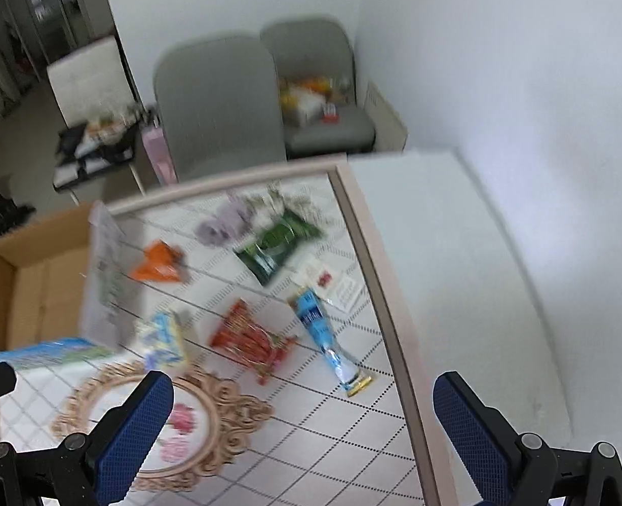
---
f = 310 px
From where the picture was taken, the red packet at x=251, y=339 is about forty-two centimetres away.
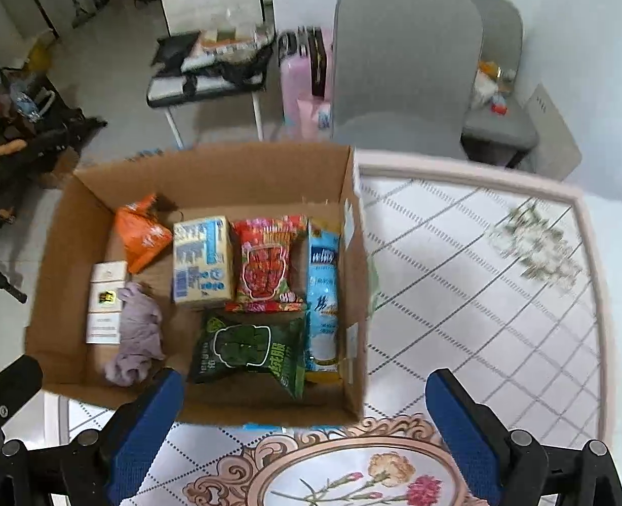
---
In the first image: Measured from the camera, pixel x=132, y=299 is forty-seven centimetres away.
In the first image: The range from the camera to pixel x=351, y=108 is one hundred twenty-four centimetres.
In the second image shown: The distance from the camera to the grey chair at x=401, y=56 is sixty-seven centimetres.
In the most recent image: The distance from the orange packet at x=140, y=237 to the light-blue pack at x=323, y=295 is twenty-two centimetres.
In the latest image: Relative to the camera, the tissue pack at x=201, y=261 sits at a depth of thirty-two centimetres.
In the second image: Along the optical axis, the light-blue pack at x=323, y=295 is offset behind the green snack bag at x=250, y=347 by four centimetres.
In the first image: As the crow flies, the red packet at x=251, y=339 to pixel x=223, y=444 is sixteen centimetres.
